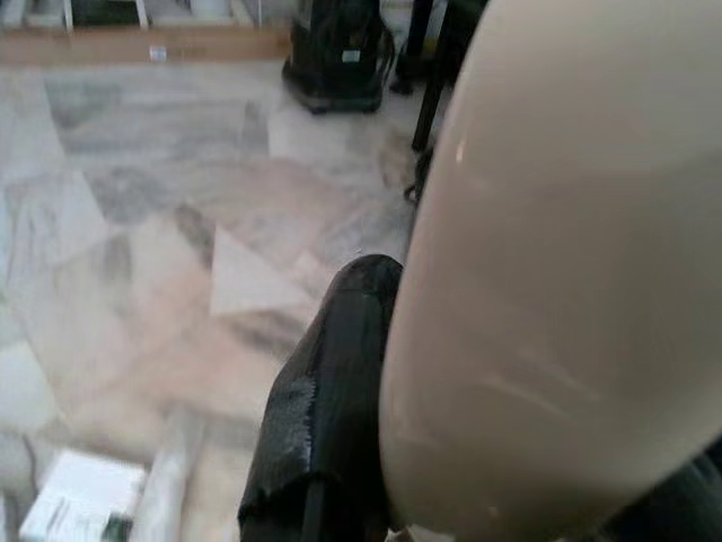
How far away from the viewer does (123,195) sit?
3.449ft

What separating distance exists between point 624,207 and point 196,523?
2.505 ft

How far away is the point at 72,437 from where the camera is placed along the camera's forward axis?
719mm

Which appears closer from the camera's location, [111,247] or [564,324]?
[564,324]

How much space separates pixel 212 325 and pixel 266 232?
0.263 meters

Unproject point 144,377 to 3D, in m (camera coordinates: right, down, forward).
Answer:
(-0.379, 0.196, 0.793)

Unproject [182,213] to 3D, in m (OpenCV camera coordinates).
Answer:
(-0.410, -0.117, 1.038)

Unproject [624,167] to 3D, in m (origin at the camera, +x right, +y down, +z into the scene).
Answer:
(0.029, -0.011, 0.050)

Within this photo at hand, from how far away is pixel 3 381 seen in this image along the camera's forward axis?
76.3 cm

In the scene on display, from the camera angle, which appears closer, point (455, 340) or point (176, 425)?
point (455, 340)

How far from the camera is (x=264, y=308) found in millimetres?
906

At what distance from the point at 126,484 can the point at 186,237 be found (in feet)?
1.679

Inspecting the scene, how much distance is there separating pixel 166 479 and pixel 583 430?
0.769m

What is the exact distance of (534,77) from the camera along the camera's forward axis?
5.1 cm

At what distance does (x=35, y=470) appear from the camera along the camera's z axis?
26.79 inches

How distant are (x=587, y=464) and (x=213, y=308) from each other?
891mm

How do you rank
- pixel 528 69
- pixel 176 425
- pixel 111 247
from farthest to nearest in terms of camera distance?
pixel 111 247 > pixel 176 425 > pixel 528 69

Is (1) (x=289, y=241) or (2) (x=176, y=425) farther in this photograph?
(1) (x=289, y=241)

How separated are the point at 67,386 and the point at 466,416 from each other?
0.893m

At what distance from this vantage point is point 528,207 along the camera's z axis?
2.08 inches

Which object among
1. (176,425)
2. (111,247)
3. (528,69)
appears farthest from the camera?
(111,247)

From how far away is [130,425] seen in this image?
742 millimetres

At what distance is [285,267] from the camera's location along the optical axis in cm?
97.8
